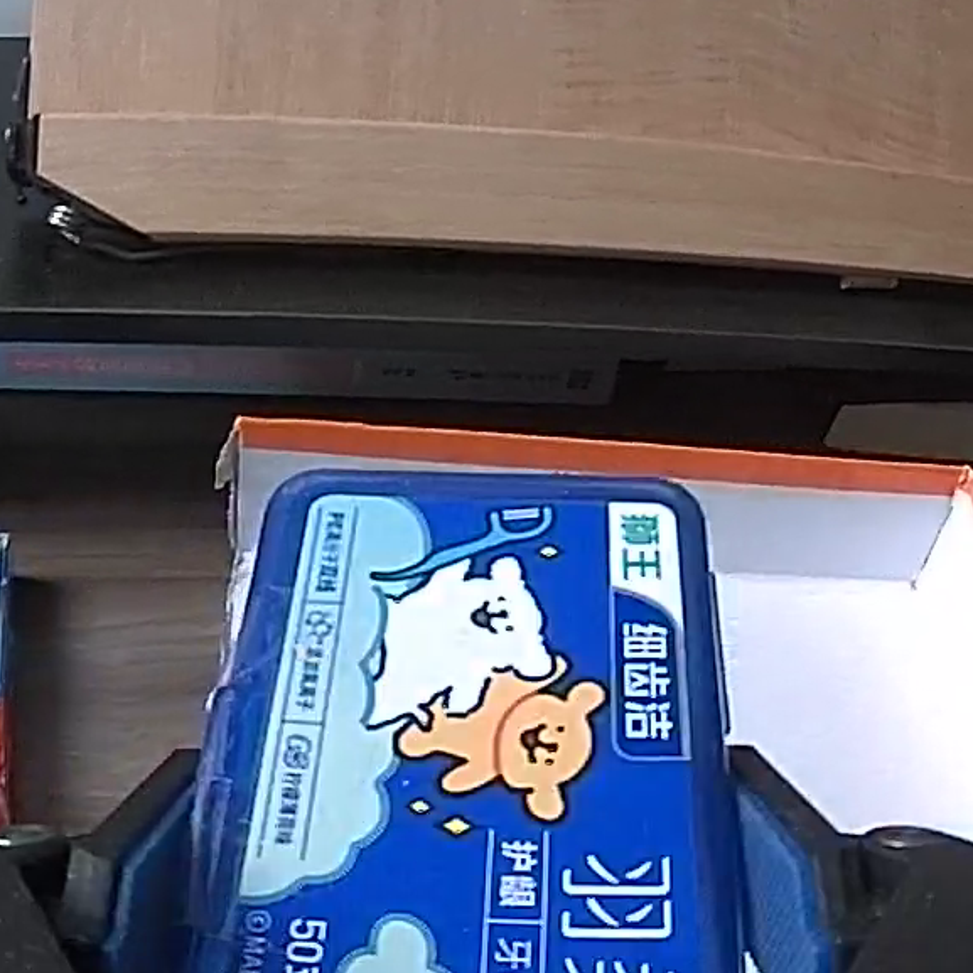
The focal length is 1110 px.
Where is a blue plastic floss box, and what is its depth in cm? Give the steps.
Location: (473, 805)
Edge pixels: (195, 803), (731, 799)
Size in the image = √((731 − 195)² + (803 − 799)²) = 536 px
Physical size ≈ 5.5 cm
Distance = focal length × physical size ÷ size in the image = 1110 × 5.5 ÷ 536 = 11.4 cm
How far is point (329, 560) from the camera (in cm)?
12.9
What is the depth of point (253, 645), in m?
0.12
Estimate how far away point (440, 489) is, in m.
0.14
